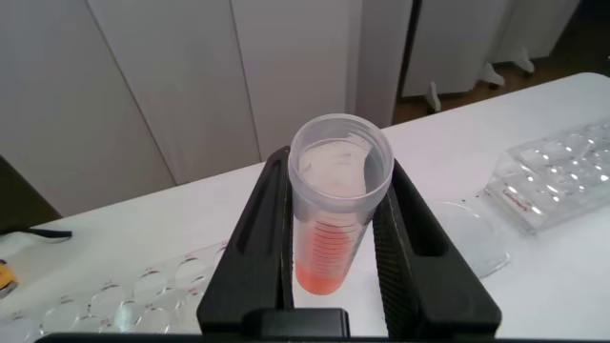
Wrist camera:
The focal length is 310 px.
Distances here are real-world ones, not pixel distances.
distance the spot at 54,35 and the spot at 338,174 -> 1052 mm
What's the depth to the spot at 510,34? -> 1836 mm
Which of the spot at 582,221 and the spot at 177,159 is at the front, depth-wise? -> the spot at 582,221
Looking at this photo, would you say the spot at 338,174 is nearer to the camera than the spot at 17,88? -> yes
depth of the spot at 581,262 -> 332 mm
